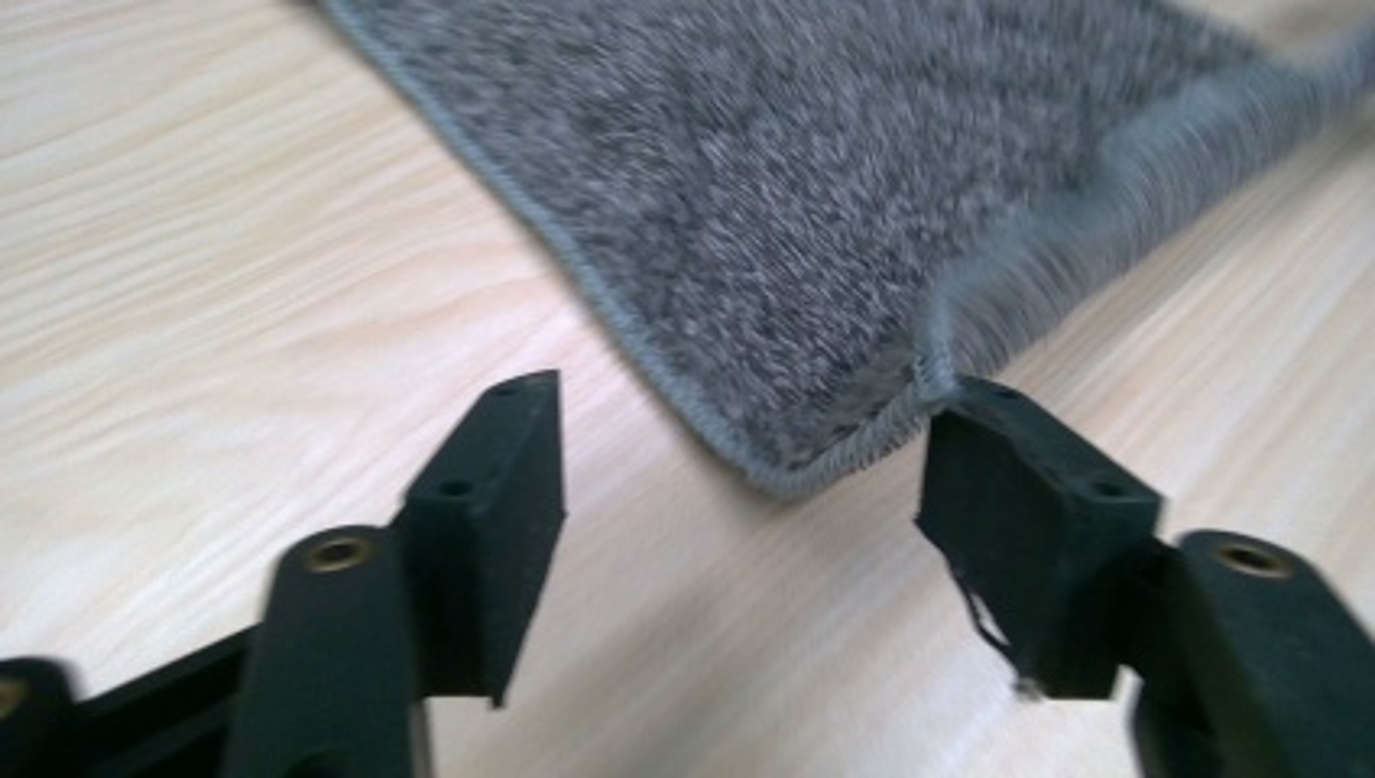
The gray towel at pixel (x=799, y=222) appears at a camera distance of 7.6 inches.
